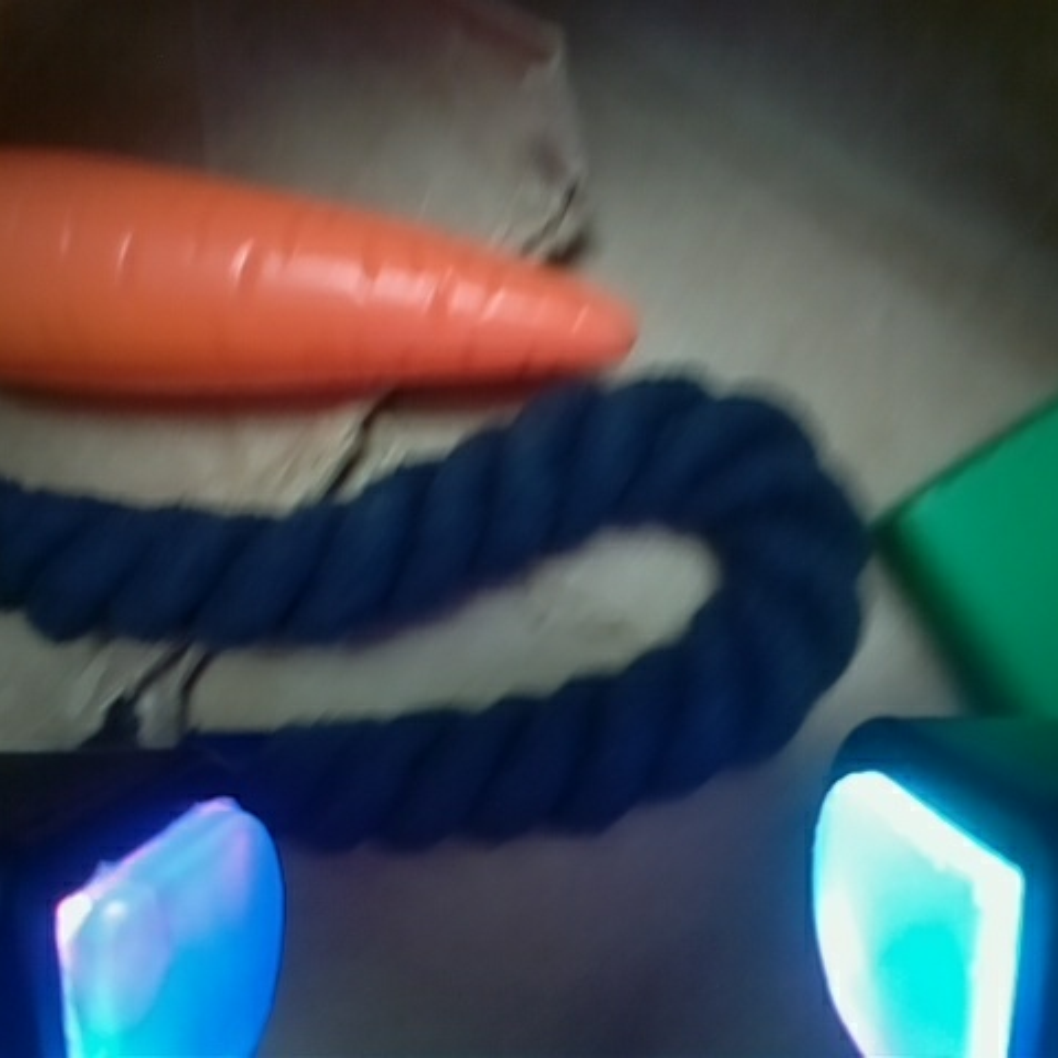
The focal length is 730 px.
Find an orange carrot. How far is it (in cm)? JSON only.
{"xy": [62, 270], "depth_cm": 8.0}
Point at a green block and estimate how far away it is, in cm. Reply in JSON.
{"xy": [1056, 560], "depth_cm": 8.0}
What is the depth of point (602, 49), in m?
0.098
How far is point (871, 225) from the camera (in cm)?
9.5
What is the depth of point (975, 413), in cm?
9.4
